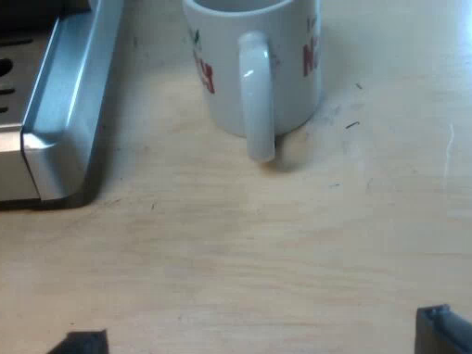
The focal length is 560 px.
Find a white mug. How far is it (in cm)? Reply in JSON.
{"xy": [256, 46], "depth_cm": 30.2}
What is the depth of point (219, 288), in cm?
31.7
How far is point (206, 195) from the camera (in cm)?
35.6
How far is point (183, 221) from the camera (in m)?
0.347
